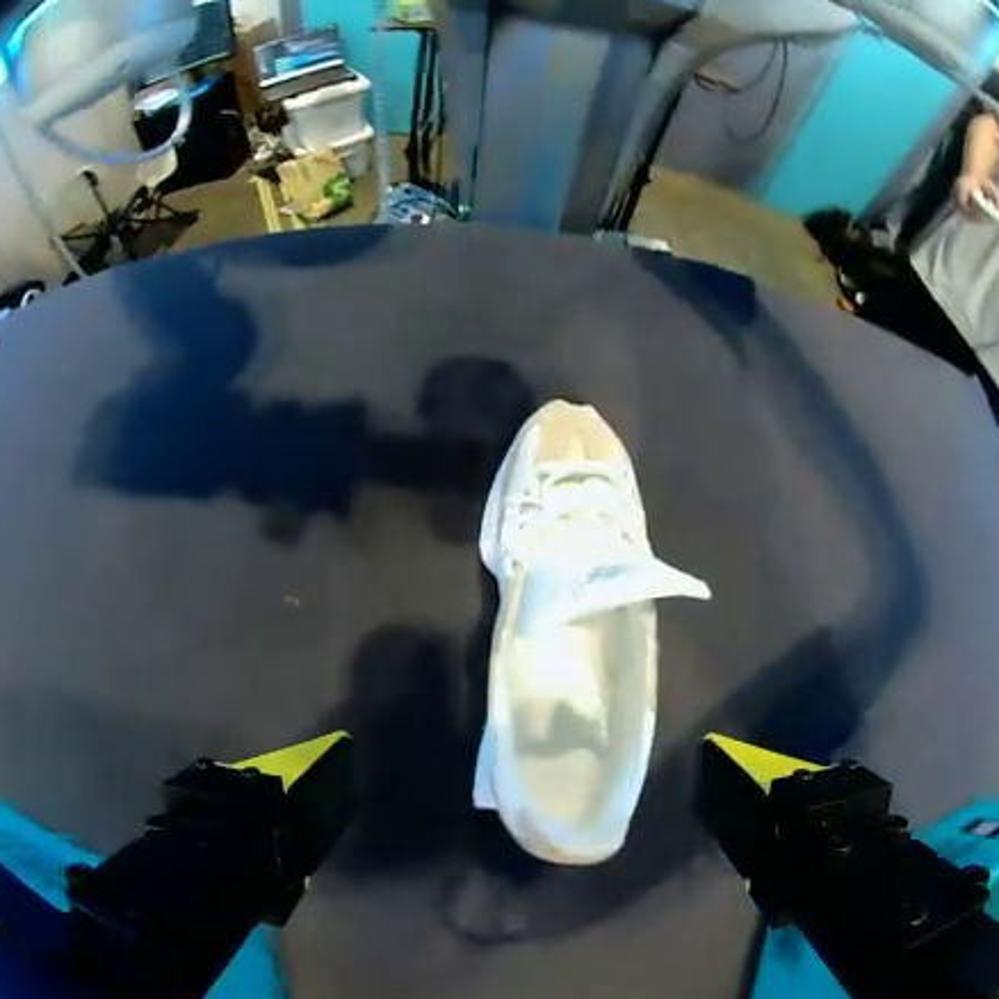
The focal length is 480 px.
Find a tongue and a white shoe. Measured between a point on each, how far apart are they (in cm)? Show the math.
Tongue: pixel (559, 594), depth ~ 18.6 cm
White shoe: pixel (564, 525), depth ~ 24.6 cm
Difference in the image plane ~ 3.1 cm
Depth difference = 24.6 - 18.6 = 6.0 cm
Total distance = sqrt(difference in the image plane**2 + depth difference**2) = sqrt(3.1**2 + 6.0**2) = 6.8 cm
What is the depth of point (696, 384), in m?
0.403
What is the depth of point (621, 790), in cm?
23.5
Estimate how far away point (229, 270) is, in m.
0.371
